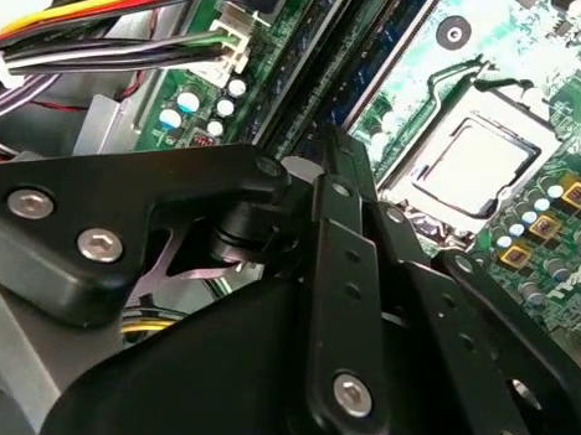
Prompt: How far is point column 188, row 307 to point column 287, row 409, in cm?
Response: 19.6

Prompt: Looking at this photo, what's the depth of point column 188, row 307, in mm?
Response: 256

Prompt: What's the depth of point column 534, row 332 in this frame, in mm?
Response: 108

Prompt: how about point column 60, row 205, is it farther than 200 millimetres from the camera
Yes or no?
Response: no

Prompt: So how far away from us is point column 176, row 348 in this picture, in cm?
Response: 6.9

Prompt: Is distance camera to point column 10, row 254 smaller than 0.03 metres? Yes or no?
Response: no

